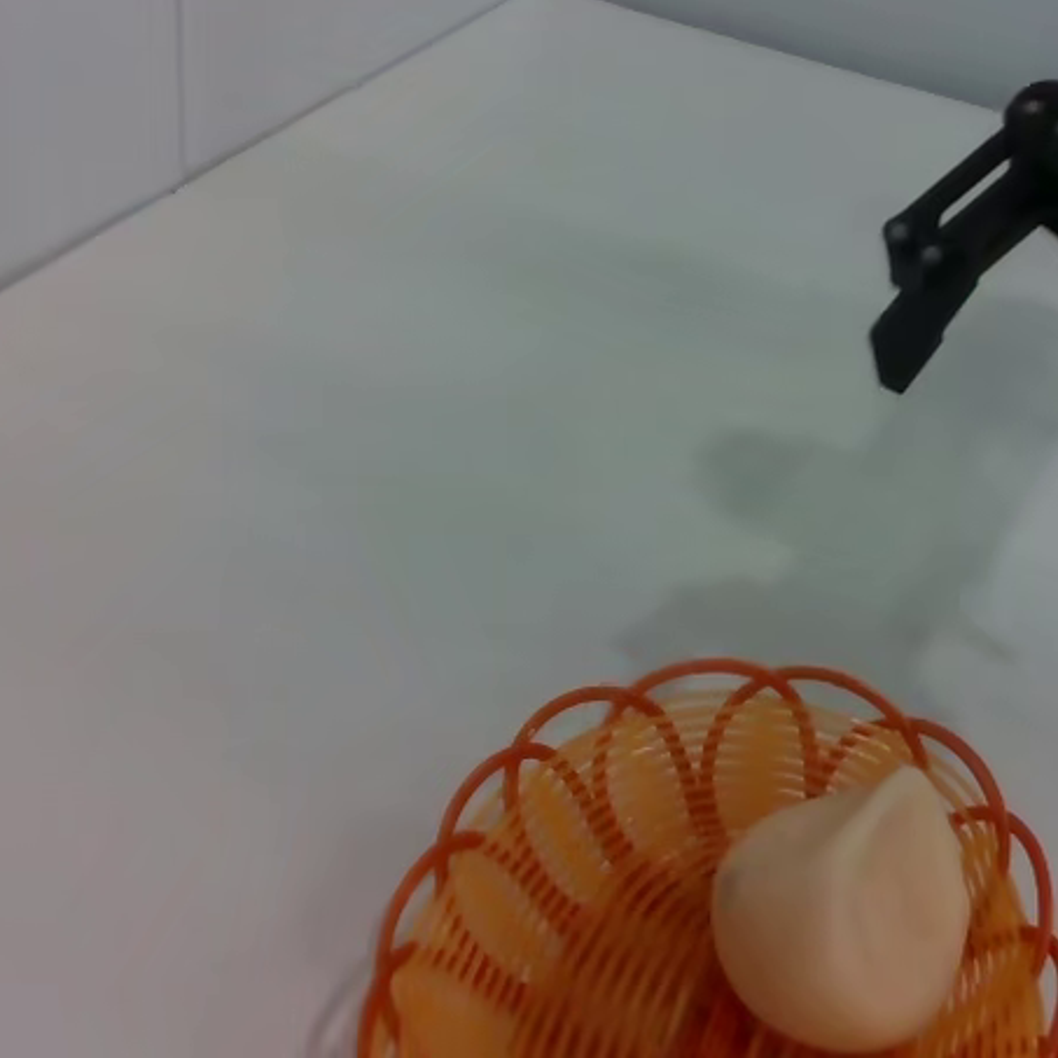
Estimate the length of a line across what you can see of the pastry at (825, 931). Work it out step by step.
Actual span ≈ 5.4 cm
Edge pixels: (722, 970), (965, 880)
Span in pixels = √((965 - 722)² + (970 - 880)²) = 259 px
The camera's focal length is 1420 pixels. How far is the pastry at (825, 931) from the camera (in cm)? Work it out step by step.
Depth = focal length × actual span / span in pixels = 1420 × 5.4 / 259 = 29.6 cm
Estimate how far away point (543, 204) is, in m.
0.647
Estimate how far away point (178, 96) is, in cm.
57.8
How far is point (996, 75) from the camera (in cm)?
84.2
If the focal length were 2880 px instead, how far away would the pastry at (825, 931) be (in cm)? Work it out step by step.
Depth = focal length × actual span / span in pixels = 2880 × 5.4 / 259 = 60.0 cm
